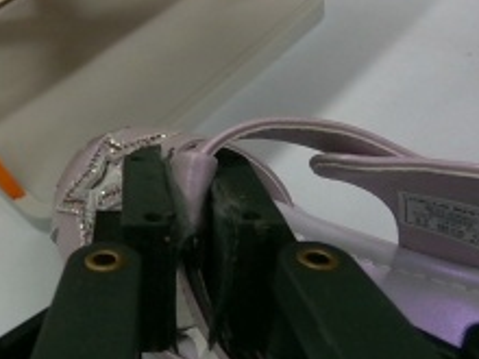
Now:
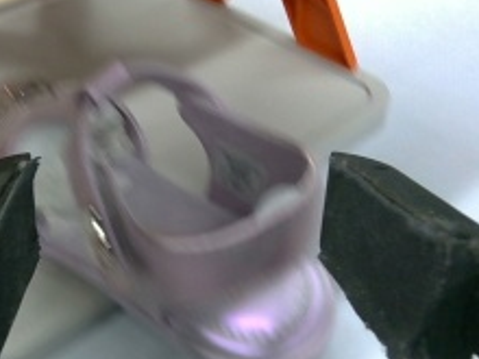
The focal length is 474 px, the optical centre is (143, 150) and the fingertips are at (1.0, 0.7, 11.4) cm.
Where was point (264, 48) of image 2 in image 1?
out of view
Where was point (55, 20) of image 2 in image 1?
[50, 1]
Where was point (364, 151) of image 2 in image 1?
[309, 38]
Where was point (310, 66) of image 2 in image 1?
out of view
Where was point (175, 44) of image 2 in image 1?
out of view
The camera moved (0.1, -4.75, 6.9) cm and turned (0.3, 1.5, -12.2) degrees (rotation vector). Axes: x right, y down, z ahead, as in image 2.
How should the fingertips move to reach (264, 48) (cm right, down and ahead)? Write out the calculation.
In image 1: out of view, so can't triangulate
Estimated depth ~ 29.3 cm
Right of the camera = (x - centre x) * depth / focal length = (264 - 143) * 29.3 / 474 = 7.5 cm
Down from the camera = (y - centre y) * depth / focal length = (48 - 150) * 29.3 / 474 = -6.3 cm
From the fingertips = (right, down, depth) - fingertips = (7.5, -6.3, 29.3) - (1.0, 0.7, 11.4) = (6.5, -7.0, 17.9) cm
If I closed now, would that point be between the fingertips? no
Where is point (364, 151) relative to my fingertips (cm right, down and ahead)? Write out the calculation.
In image 1: (309, 38)
Lens distortion: small
Without the rotation = (309, 38) rotated by (-0.3, -1.5, 12.2) degrees = (314, 78)
Disparity in y = 78 - 151 = -73 px
Pixels from centre = 78 - 150 = -72 px
Depth = (focal length * move down - pixels from centre * move ahead) / disparity = (474 * (-4.75) - (-72) * 6.9) / (-73) = (-2251.5 - (-496.8)) / (-73) = -1754.7 / (-73) = 24.0 cm
Right of the camera = (x - centre x) * depth / focal length = (364 - 143) * 24.0 / 474 = 11.2 cm
Down from the camera = (y - centre y) * depth / focal length = (151 - 150) * 24.0 / 474 = 0.1 cm
From the fingertips = (right, down, depth) - fingertips = (11.2, 0.1, 24.0) - (1.0, 0.7, 11.4) = (10.2, -0.6, 12.6) cm
If I closed now, would that point be between the fingertips? no
